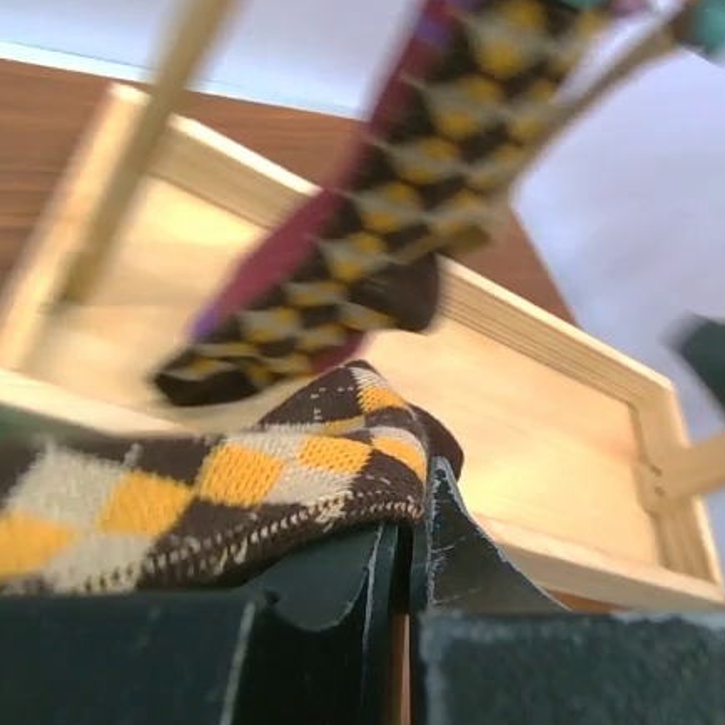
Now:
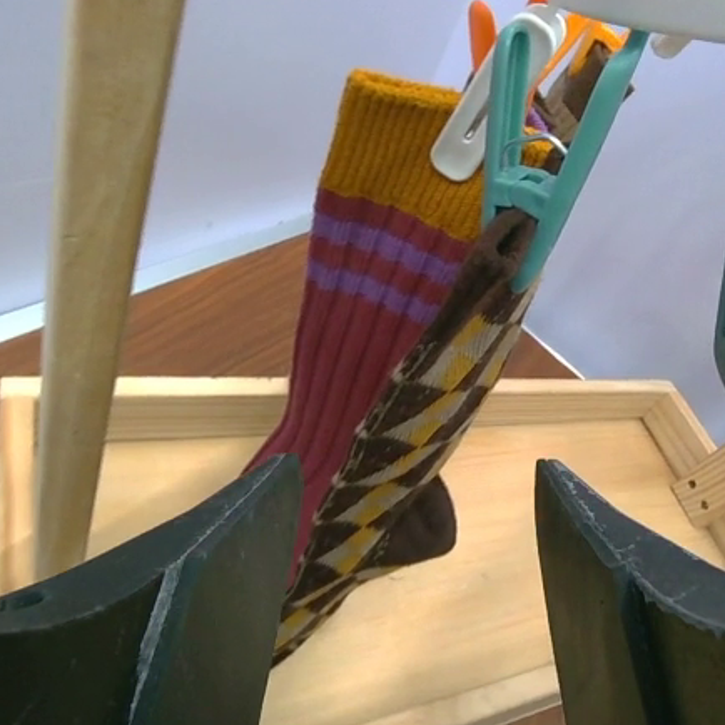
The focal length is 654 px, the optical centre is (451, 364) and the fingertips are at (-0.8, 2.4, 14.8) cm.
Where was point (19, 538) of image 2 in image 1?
[85, 190]
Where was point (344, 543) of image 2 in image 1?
[350, 240]
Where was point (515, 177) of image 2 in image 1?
out of view
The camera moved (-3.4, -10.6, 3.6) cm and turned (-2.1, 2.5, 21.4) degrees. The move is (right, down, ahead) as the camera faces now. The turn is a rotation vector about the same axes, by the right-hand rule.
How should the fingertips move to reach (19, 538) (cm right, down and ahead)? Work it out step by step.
Same point in image 1: (85, 190)
Lens distortion: small
Corrected for the turn = (85, 190) rotated by (2.1, -2.5, -21.4) degrees = (0, 316)
Disparity in y = 316 − 538 = -222 px
Pixels from centre = 316 − 364 = -48 px
Depth = (focal length × move down − pixels from centre × move ahead) / disparity = (654 × (-10.6) − (-48) × 3.6) / (-222) = (-6932.4 − (-172.8)) / (-222) = -6759.6 / (-222) = 30.4 cm
Right of the camera ≈ -20.4 cm
Down from the camera ≈ 8.2 cm
Offset = (right, down, depth) − fingertips = (-20.4, 8.2, 30.4) − (-0.8, 2.4, 14.8) = (-19.6, 5.8, 15.6) cm
Would closing now pinch that exact spot? no
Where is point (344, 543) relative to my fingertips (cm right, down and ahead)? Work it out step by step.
Same point in image 1: (350, 240)
Lens distortion: small
Corrected for the turn = (350, 240) rotated by (2.1, -2.5, -21.4) degrees = (277, 266)
Disparity in y = 266 − 543 = -277 px
Pixels from centre = 266 − 364 = -98 px
Depth = (focal length × move down − pixels from centre × move ahead) / disparity = (654 × (-10.6) − (-98) × 3.6) / (-277) = (-6932.4 − (-352.8)) / (-277) = -6579.6 / (-277) = 23.8 cm
Right of the camera = (x − centre x) × depth / focal length = (344 − 451) × 23.8 / 654 = -3.9 cm
Down from the camera = (y − centre y) × depth / focal length = (543 − 364) × 23.8 / 654 = 6.5 cm
Offset = (right, down, depth) − fingertips = (-3.9, 6.5, 23.8) − (-0.8, 2.4, 14.8) = (-3.1, 4.1, 9.0) cm
Would closing now pinch that exact spot? no
